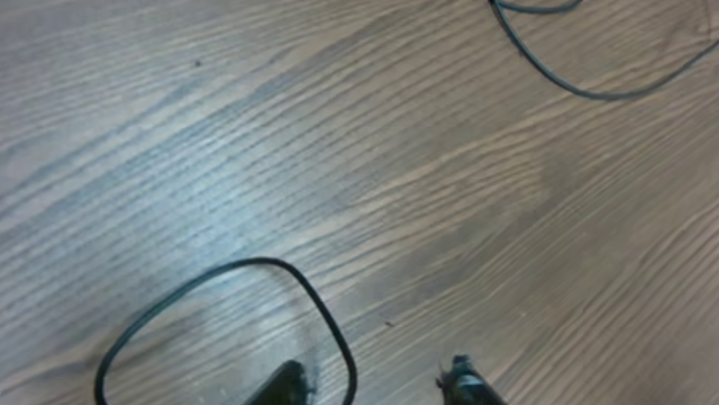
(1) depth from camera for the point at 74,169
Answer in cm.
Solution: around 30.9 centimeters
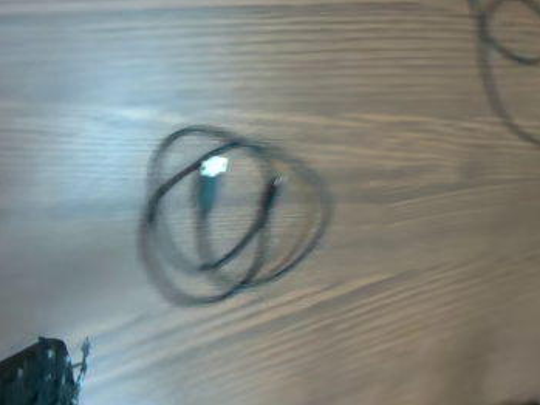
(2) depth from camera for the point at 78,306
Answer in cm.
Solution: around 39.4 centimeters
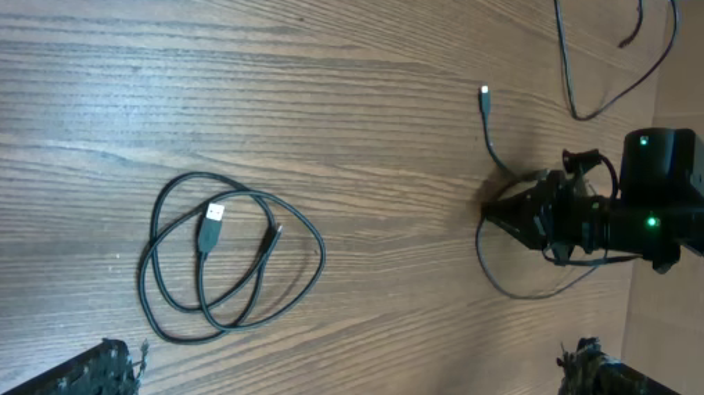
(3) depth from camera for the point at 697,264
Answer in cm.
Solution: around 78.1 centimeters
